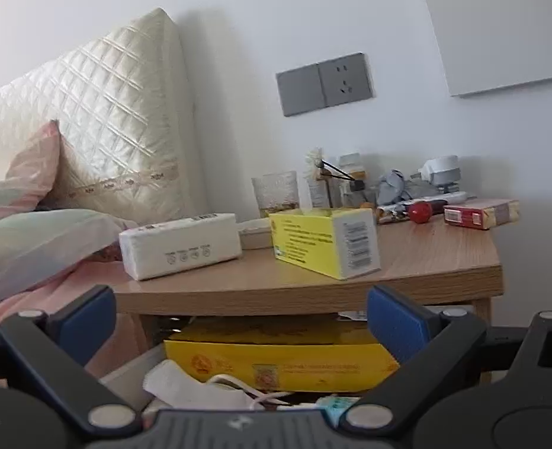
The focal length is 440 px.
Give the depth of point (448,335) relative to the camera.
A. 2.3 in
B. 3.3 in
B.
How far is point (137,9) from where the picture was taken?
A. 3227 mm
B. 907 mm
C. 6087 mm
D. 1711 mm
B.
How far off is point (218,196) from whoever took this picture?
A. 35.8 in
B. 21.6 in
A.
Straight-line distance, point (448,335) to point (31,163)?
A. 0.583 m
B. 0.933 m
B.
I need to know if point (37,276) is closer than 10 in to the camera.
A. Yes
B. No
B.
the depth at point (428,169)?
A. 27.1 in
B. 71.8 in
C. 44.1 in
A.
